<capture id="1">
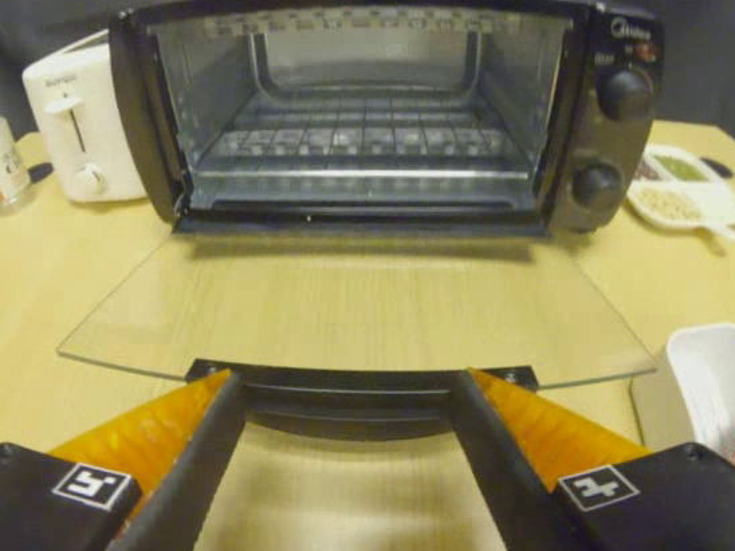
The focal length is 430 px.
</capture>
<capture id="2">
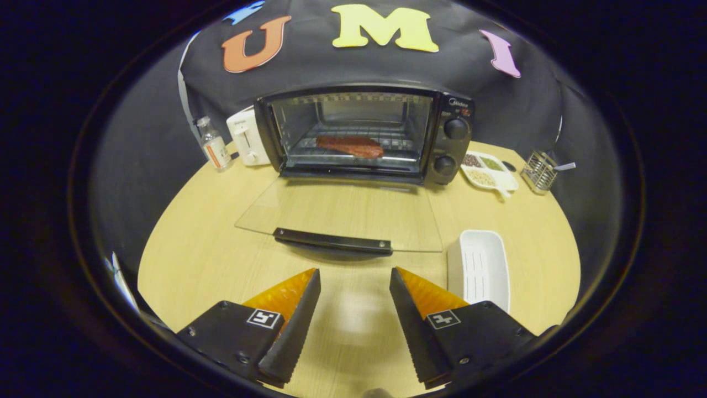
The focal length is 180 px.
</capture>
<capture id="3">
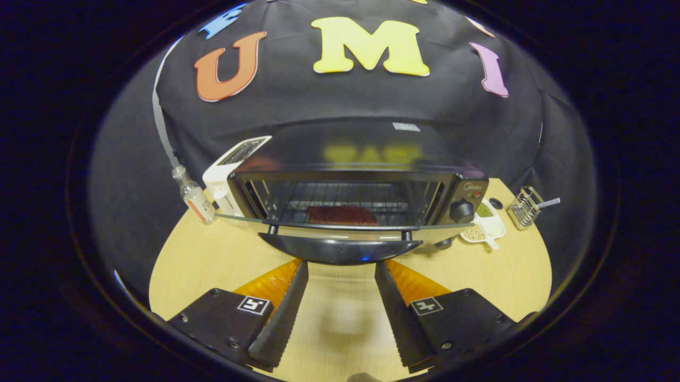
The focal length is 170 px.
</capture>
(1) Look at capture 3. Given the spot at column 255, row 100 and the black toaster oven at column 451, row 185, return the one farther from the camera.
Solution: The spot at column 255, row 100.
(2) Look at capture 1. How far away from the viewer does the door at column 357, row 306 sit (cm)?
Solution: About 27.2 cm.
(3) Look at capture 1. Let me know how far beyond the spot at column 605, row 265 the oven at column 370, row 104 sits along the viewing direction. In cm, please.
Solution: About 10.1 cm.
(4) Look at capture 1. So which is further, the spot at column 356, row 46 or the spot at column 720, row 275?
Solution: The spot at column 356, row 46.
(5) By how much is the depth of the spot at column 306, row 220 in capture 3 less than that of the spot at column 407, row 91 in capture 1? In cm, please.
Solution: 13.0 cm.
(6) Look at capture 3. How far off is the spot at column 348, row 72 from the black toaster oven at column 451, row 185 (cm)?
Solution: About 45.3 cm.
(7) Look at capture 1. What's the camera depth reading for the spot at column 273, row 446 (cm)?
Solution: About 19.8 cm.
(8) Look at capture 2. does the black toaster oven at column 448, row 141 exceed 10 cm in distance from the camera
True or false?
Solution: True.
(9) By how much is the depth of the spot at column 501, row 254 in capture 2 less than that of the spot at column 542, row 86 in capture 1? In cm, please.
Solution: 8.6 cm.
